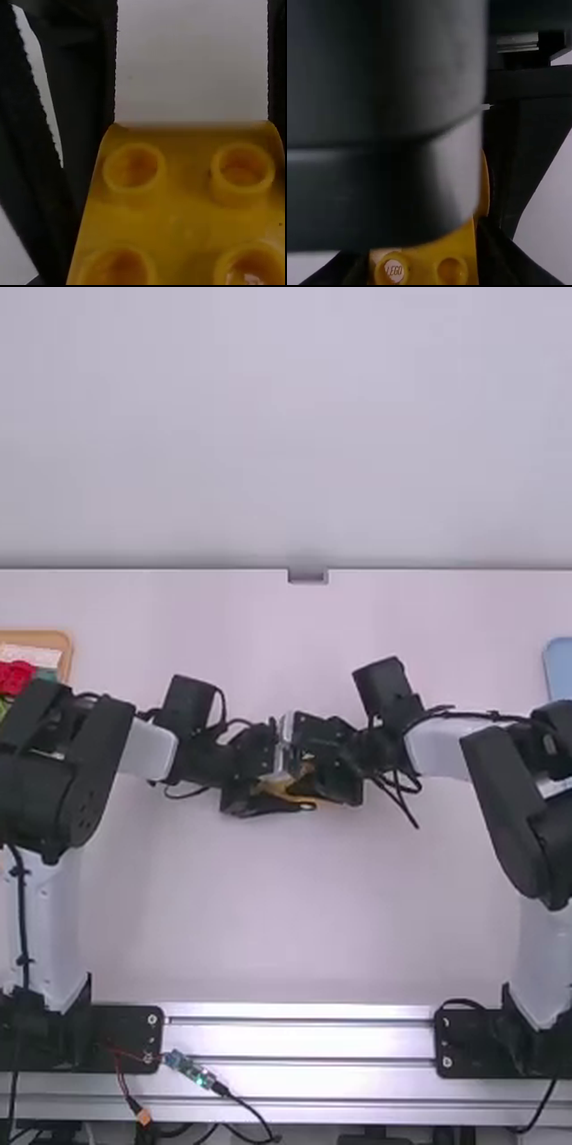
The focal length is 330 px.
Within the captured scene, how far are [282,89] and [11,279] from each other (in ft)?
0.314

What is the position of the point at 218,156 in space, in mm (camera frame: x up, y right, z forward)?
(-3, 14, 60)

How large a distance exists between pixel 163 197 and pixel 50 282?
3.1 cm

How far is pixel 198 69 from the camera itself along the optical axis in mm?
148

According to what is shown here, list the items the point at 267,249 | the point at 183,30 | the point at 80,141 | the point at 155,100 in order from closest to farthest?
the point at 267,249 → the point at 80,141 → the point at 155,100 → the point at 183,30

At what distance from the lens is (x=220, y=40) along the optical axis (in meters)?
0.158

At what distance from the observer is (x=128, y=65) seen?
6.09 inches

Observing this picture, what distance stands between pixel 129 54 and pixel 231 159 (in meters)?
0.110

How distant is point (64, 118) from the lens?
84mm

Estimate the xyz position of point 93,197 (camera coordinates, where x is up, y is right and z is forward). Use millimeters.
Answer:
(-10, -9, 64)

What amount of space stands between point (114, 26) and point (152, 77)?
0.057 m

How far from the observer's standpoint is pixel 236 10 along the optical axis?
170 millimetres

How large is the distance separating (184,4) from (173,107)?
0.072 meters

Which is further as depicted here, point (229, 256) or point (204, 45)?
point (204, 45)

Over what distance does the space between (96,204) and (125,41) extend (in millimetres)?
118

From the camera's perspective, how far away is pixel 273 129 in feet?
0.226

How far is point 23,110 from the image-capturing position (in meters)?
0.054

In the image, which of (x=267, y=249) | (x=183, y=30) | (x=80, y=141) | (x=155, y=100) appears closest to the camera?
(x=267, y=249)

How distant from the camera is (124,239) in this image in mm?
58

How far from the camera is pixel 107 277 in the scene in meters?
0.055

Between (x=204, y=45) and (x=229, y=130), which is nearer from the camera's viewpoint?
(x=229, y=130)

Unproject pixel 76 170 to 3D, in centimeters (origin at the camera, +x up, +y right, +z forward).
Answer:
(-0.7, -1.5, 8.2)

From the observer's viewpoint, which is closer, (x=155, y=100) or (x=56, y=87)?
(x=56, y=87)
